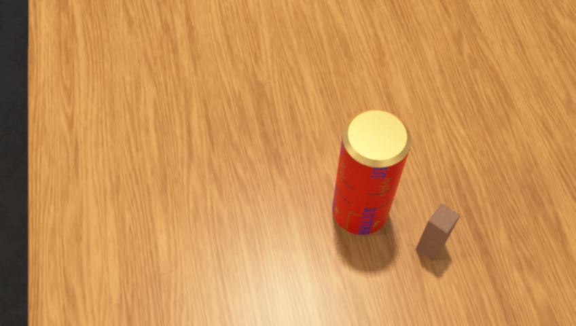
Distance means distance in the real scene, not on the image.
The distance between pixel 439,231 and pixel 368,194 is 7.1cm.
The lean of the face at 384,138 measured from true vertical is 90°.
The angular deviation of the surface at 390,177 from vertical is 0°.
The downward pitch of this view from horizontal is 60°.
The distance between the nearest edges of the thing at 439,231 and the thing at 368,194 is 3.5cm.
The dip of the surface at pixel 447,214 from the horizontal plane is 0°.
